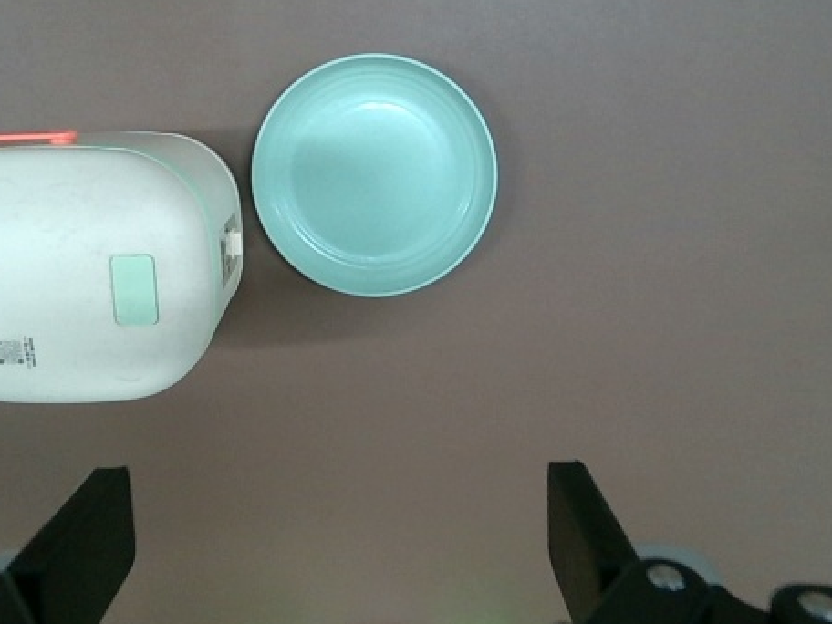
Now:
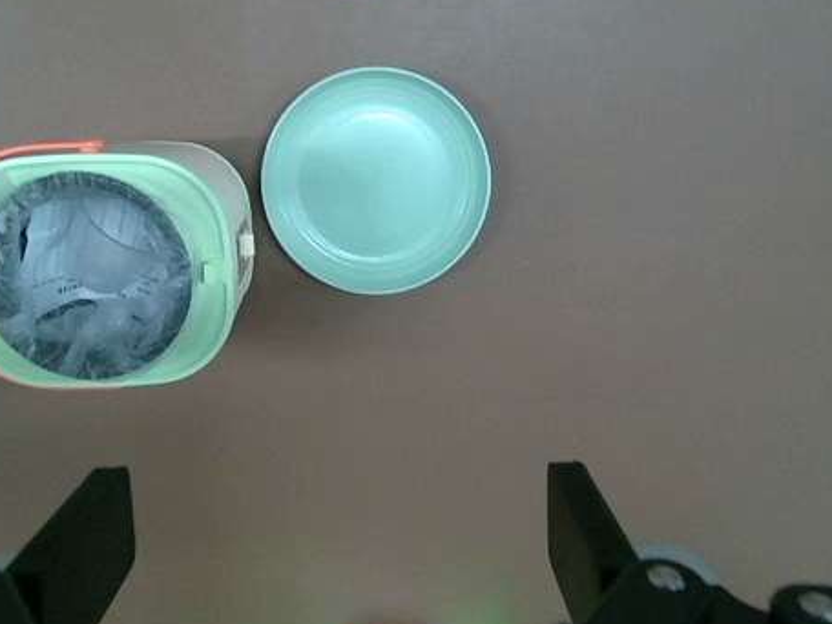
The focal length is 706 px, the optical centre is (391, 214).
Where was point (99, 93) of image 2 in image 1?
[81, 80]
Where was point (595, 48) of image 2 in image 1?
[612, 35]
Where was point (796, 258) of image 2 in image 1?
[825, 262]
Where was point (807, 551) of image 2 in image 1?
[829, 573]
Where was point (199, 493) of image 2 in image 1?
[188, 501]
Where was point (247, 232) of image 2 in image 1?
[234, 230]
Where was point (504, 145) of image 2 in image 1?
[512, 138]
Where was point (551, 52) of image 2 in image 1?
[565, 38]
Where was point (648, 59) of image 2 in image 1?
[669, 47]
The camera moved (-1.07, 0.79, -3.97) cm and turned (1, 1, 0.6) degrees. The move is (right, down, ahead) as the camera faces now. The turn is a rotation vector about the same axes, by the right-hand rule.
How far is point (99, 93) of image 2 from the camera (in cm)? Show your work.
In image 1: (81, 80)
Lens distortion: small
With the camera's turn undone = (81, 80) rotated by (-1, -1, -0.6) degrees = (66, 95)
Parallax in x = 66 - 99 = -33 px
Pixels from centre = 66 - 391 = -325 px
Depth = (focal length * move right - pixels from centre * move ahead) / parallax = (706 * (-1.07) - (-325) * (-3.97)) / (-33) = (-755.42 - 1290.25) / (-33) = -2045.67 / (-33) = 62.0 cm
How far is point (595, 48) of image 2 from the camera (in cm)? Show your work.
In image 1: (612, 35)
Lens distortion: small
With the camera's turn undone = (612, 35) rotated by (-1, -1, -0.6) degrees = (596, 47)
Parallax in x = 596 - 595 = 1 px, too small to triangulate
Depth by eye: about 61.6 cm
